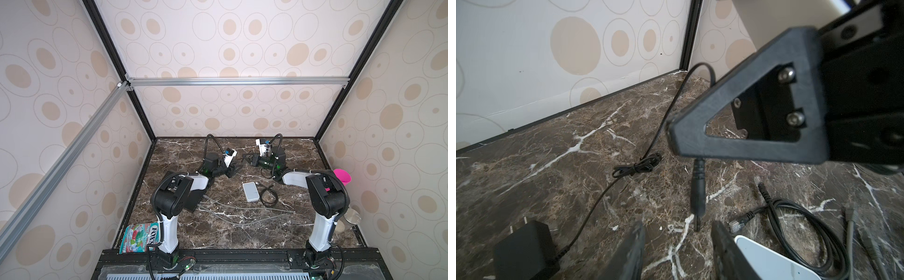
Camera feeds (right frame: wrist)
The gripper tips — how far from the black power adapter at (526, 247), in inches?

Around 6.4 inches to the black power adapter at (526, 247).

